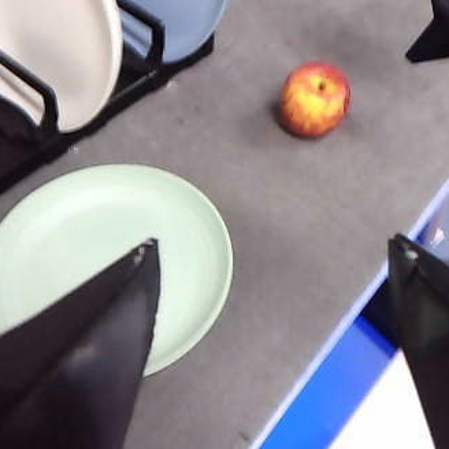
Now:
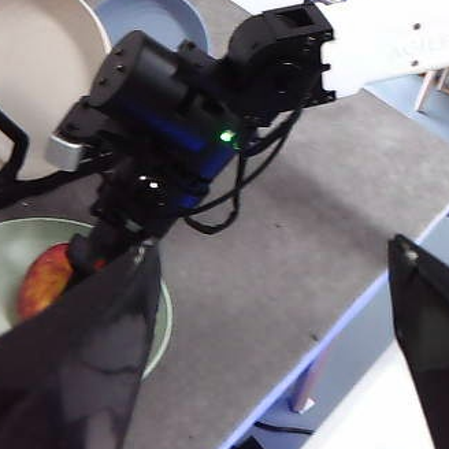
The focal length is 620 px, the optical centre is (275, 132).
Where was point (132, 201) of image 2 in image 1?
moved
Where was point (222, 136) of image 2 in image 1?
moved
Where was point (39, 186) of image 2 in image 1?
[85, 129]
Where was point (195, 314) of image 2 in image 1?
[261, 239]
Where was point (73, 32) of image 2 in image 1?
out of view
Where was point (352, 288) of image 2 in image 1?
[436, 173]
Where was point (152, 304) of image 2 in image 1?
on the gripper
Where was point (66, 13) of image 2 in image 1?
out of view
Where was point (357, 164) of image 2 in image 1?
hidden
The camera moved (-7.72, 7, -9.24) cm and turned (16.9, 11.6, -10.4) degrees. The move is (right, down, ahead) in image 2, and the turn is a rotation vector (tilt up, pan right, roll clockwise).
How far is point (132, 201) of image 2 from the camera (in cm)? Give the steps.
In image 1: it moved, so can't triangulate
Estimated depth ≈ 44.0 cm
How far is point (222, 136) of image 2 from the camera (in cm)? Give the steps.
In image 1: it moved, so can't triangulate
Estimated depth ≈ 41.9 cm
